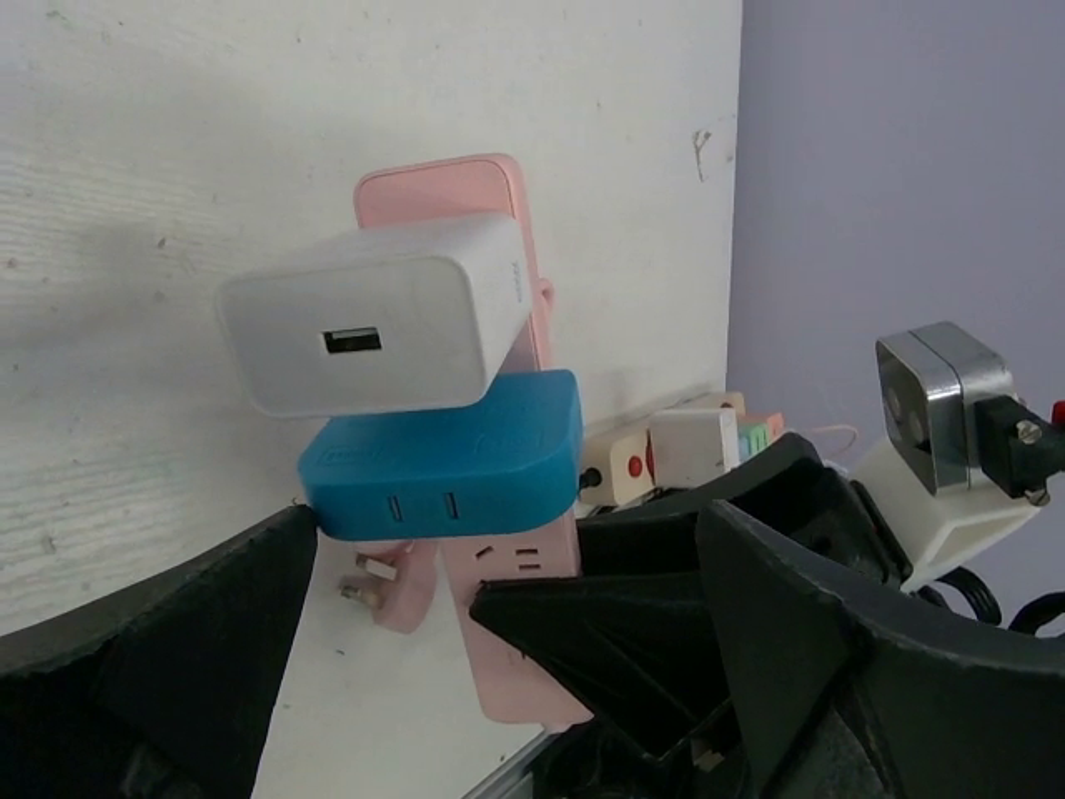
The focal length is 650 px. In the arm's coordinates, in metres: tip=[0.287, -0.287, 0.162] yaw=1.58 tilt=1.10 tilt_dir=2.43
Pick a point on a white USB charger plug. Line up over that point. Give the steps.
White USB charger plug: pixel (385, 317)
Where the gripper would land: (188, 442)
Gap right in the image ≈ -0.033 m, ignoring height (the point only appears right of the landing spot because of the viewpoint)
Gap up in the image ≈ 0.043 m
Image right, in the arm's axes = (cos(yaw), sin(yaw)) = (cos(1.58), sin(1.58)) = (-0.009, 1.000)
Image up, in the arm's axes = (-sin(yaw), cos(yaw)) = (-1.000, -0.009)
Move = gap right * image right + gap up * image up = -0.033 * (-0.009, 1.000) + 0.043 * (-1.000, -0.009) = (-0.043, -0.033) m
Goal = tip + move = (0.287, -0.287) + (-0.043, -0.033) = (0.244, -0.320) m
Length of the move = sqrt((-0.043)^2 + (-0.033)^2) = 0.054 m
Already lined up (within 0.02 m)? 0.054 >= 0.02, so no
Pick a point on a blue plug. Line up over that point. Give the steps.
Blue plug: pixel (441, 458)
Where the gripper would land: (188, 442)
Gap right in the image ≈ -0.013 m, ignoring height (the point only appears right of the landing spot because of the viewpoint)
Gap up in the image ≈ 0.013 m, ignoring height (the point only appears below the landing spot because of the viewpoint)
Image right, in the arm's axes = (cos(yaw), sin(yaw)) = (cos(1.58), sin(1.58)) = (-0.009, 1.000)
Image up, in the arm's axes = (-sin(yaw), cos(yaw)) = (-1.000, -0.009)
Move = gap right * image right + gap up * image up = -0.013 * (-0.009, 1.000) + 0.013 * (-1.000, -0.009) = (-0.013, -0.013) m
Goal = tip + move = (0.287, -0.287) + (-0.013, -0.013) = (0.274, -0.300) m
Length of the move = sqrt((-0.013)^2 + (-0.013)^2) = 0.018 m
Already lined up (within 0.02 m)? 0.018 < 0.02, so yes
